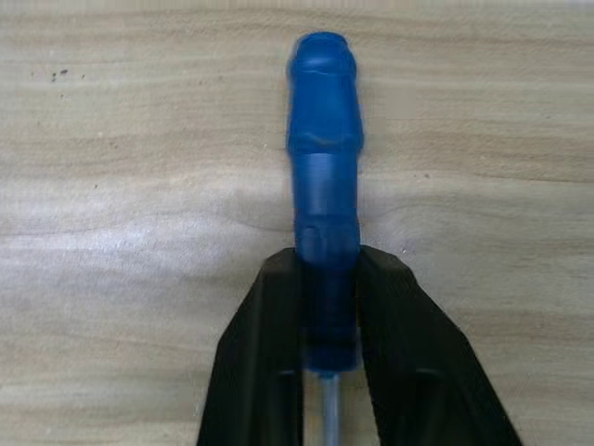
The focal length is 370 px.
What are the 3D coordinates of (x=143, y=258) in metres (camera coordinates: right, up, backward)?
(-0.045, -0.010, -0.107)

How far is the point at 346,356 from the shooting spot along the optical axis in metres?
0.091

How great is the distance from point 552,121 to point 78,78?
0.484 ft

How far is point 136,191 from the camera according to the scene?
109mm

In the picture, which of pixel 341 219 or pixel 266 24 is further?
pixel 266 24

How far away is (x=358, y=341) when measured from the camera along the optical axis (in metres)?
0.093

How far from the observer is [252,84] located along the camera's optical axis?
0.111 metres

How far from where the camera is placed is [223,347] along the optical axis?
0.067 meters

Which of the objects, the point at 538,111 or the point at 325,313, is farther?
the point at 538,111

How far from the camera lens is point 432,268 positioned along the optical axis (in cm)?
10.9

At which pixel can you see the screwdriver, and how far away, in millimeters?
(323,186), 92 millimeters

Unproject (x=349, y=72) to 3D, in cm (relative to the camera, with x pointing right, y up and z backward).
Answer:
(1.4, 4.1, -9.7)

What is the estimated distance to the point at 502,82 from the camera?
11.3cm

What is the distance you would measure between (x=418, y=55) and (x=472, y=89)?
0.020 metres

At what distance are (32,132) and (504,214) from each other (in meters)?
0.146

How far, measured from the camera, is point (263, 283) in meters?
0.076

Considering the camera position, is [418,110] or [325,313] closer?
[325,313]

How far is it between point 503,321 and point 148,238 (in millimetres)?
108
